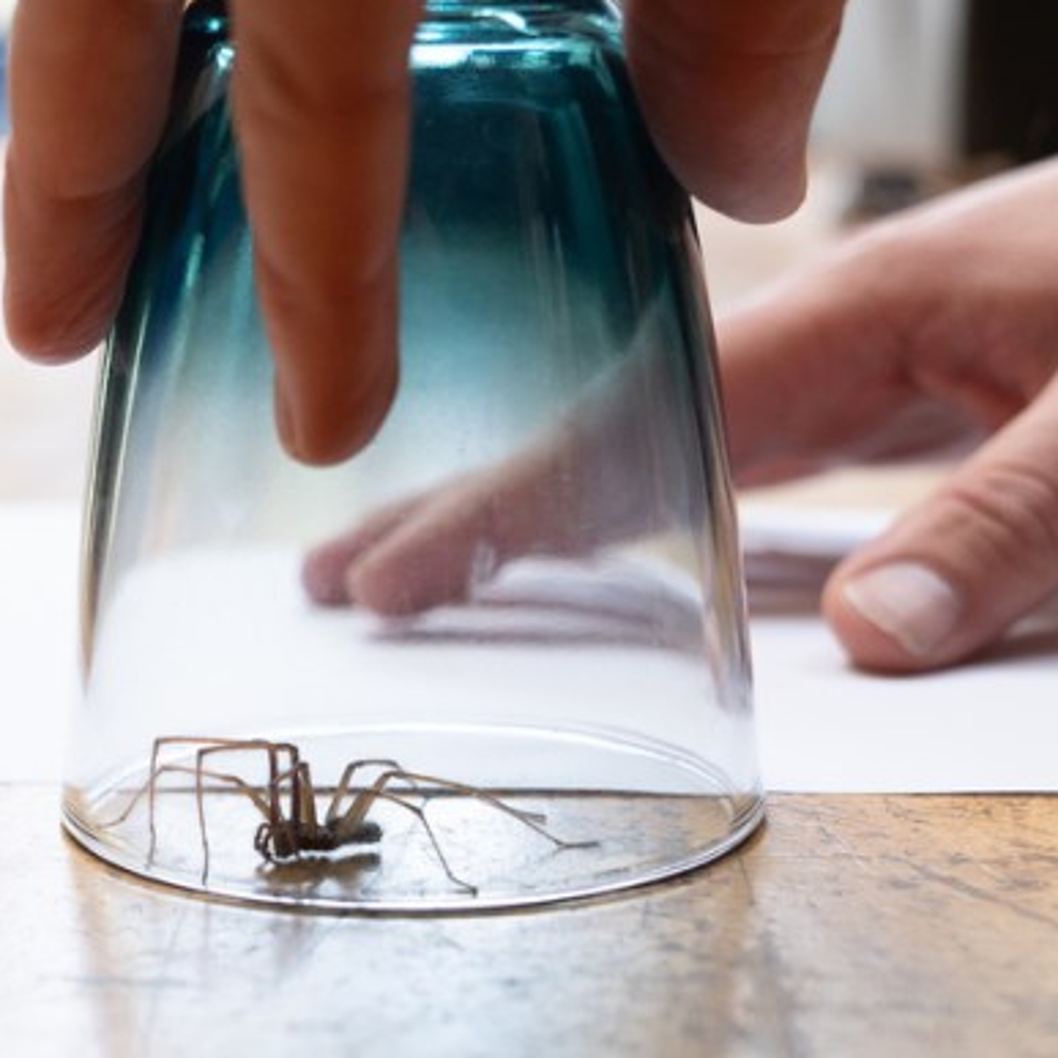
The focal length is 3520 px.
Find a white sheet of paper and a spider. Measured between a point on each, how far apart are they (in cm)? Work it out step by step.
White sheet of paper: pixel (1037, 709), depth ≈ 46.7 cm
Spider: pixel (302, 805), depth ≈ 39.6 cm
Gap in the image plane ≈ 8.8 cm
Depth gap = 46.7 - 39.6 = 7.1 cm
Total distance = √(gap in the image plane² + depth gap²) = √(8.8² + 7.1²) = 11.3 cm
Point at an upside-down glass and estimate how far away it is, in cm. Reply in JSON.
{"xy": [444, 537], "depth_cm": 40.4}
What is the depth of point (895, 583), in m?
0.485
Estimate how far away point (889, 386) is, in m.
0.559
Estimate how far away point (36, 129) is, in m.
0.380
